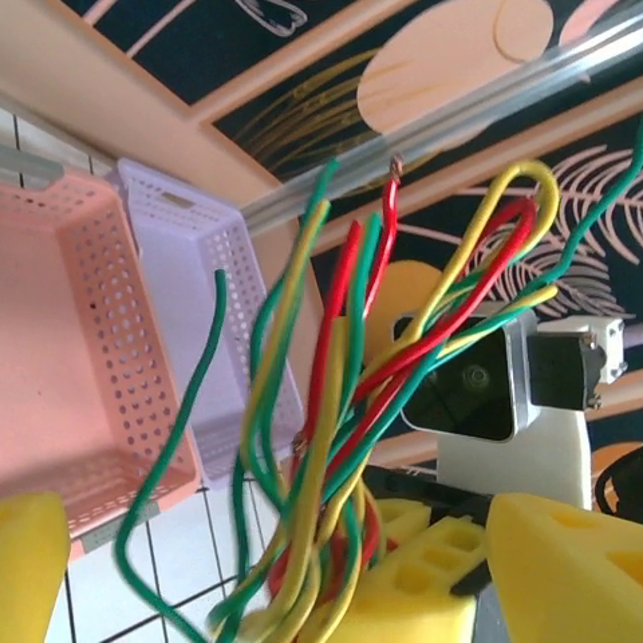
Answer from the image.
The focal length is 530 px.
What's the sideways correction so the jaws line up with the pink basket at (20, 371) in cm? Reply in plain English. 20.9 centimetres left to line up with the pink basket at (20, 371).
how far is the pink basket at (20, 371) in front of gripper along the direction its pointing
Give it in cm. Reply in plain English. 30.3 centimetres from the fingertips.
